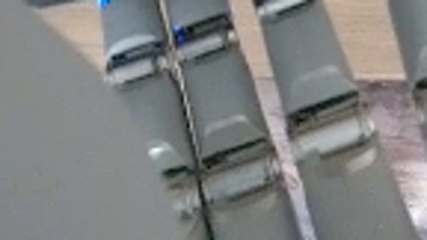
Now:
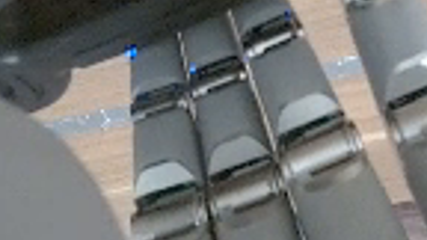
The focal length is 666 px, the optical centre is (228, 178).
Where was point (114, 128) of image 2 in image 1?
out of view
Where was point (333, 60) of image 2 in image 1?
out of view
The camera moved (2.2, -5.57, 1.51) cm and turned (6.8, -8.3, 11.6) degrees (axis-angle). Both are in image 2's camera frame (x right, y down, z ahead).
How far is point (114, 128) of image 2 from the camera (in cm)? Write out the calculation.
Same point in image 1: out of view, so can't triangulate
Depth by eye ≈ 30.8 cm
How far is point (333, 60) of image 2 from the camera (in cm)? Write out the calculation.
Same point in image 1: out of view, so can't triangulate
Depth by eye ≈ 28.2 cm
